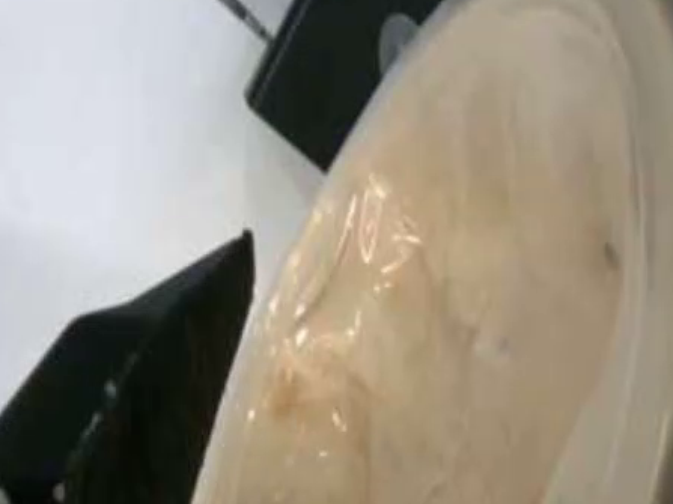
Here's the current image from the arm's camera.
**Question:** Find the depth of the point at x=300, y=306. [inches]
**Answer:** Its depth is about 9.5 inches.

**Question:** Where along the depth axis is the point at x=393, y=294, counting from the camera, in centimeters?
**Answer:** That's 22.6 centimeters.

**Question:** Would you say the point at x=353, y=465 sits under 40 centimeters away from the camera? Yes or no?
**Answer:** yes

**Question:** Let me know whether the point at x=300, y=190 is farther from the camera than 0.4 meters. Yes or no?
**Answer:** yes

